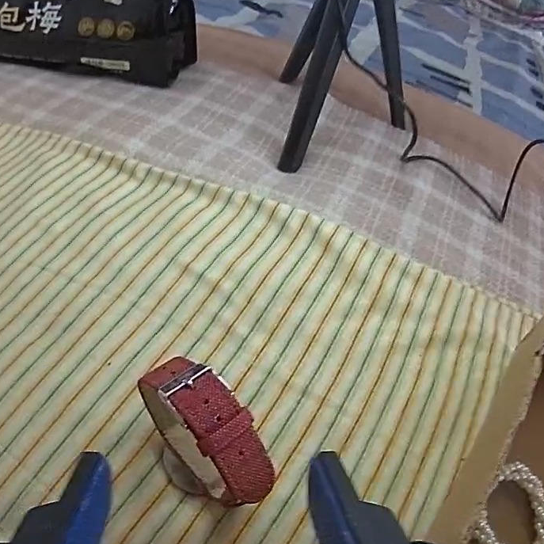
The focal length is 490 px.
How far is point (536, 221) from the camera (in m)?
0.313
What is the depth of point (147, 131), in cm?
32.6
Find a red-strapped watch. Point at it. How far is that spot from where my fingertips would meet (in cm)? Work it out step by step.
Where the fingertips would meet: at (213, 471), depth ≈ 12.9 cm
Red-strapped watch: at (199, 416), depth ≈ 15.5 cm
Ahead = object depth − fingertip depth = 15.5 − 12.9 = 2.6 cm
Right of the fingertips ≈ -0.4 cm
Down from the fingertips ≈ -1.1 cm
Distance = √(ahead² + right² + down²) = √(2.6² + (-0.4)² + (-1.1)²) = 2.9 cm
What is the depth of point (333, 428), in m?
0.209
